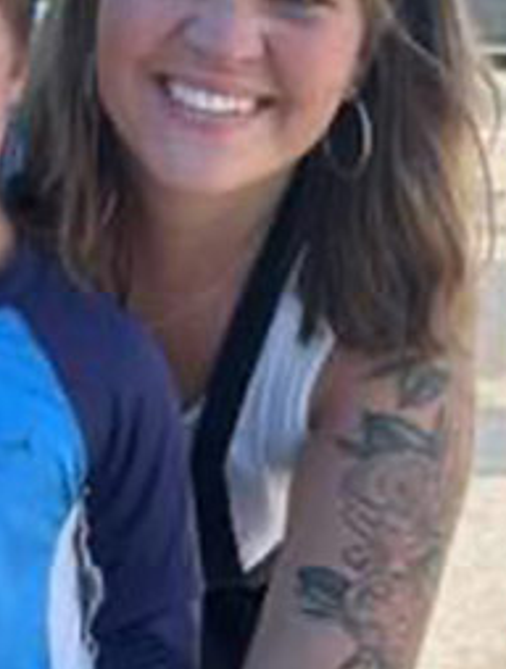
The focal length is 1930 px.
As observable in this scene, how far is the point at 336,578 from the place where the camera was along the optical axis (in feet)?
5.31

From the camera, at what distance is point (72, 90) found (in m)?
1.78

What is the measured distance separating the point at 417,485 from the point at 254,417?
17 centimetres

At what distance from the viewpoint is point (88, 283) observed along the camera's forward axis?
1.55 meters

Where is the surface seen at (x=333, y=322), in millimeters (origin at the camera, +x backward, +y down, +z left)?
(-1742, -10, -72)

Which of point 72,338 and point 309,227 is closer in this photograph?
point 72,338

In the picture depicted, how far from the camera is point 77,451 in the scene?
4.51 feet

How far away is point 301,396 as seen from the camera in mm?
1750

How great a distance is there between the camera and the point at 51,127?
1.77 m

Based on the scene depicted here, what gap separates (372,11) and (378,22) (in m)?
0.03

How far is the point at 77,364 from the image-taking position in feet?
4.59

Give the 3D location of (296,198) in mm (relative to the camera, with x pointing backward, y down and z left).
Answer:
(-1823, -127, -40)

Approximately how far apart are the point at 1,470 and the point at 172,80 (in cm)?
51

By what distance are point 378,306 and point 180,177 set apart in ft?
0.69

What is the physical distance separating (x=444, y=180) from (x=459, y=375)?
0.19m

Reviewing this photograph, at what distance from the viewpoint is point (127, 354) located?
1.44m

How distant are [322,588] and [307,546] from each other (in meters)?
0.05

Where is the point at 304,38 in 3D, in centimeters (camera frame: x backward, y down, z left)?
(-168, -25, -4)

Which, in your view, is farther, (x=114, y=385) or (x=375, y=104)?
(x=375, y=104)

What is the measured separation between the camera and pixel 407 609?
1.64m
